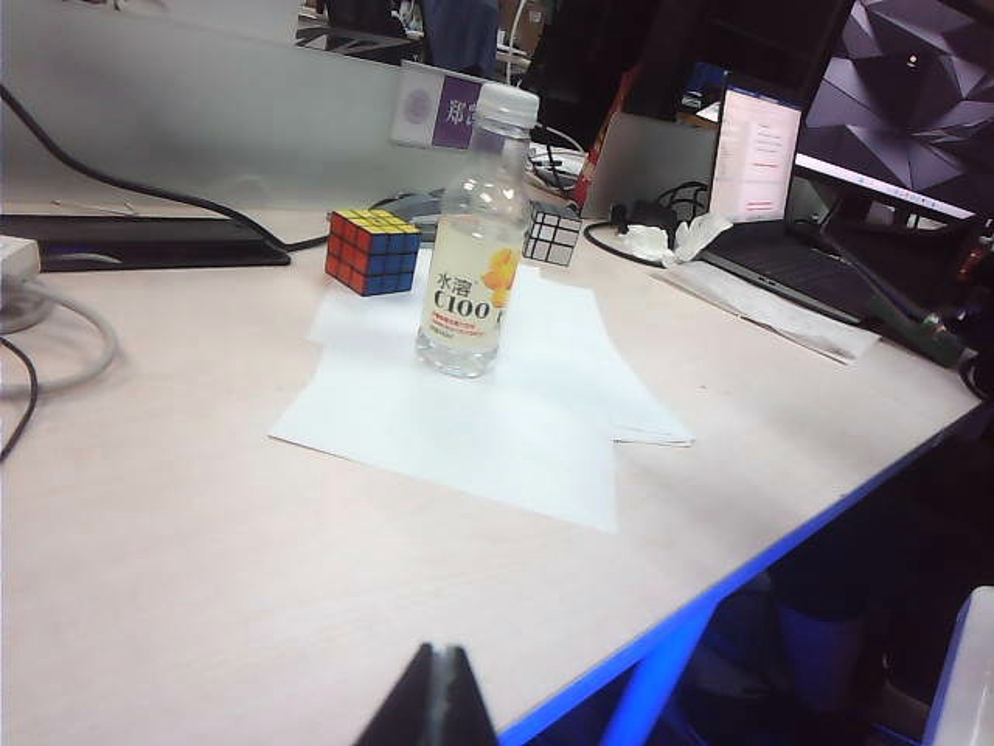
Check whether the bottle sits less than 40 inches away from the jaw tips. Answer in JSON. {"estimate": true}
